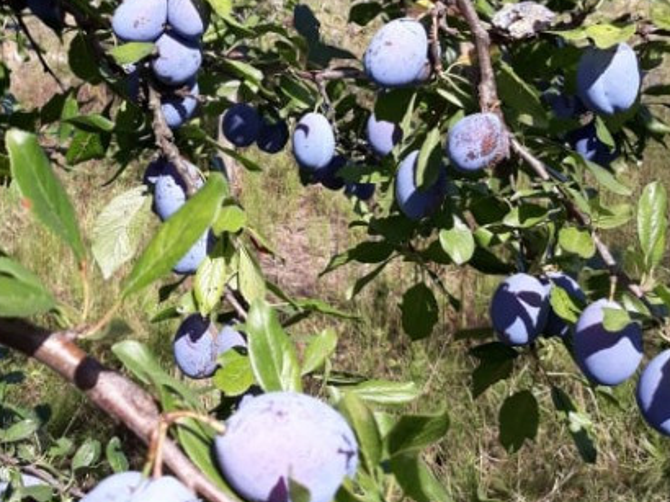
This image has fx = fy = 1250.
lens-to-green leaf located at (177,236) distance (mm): 346
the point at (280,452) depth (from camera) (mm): 316
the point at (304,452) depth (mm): 318
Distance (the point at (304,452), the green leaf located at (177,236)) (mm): 68
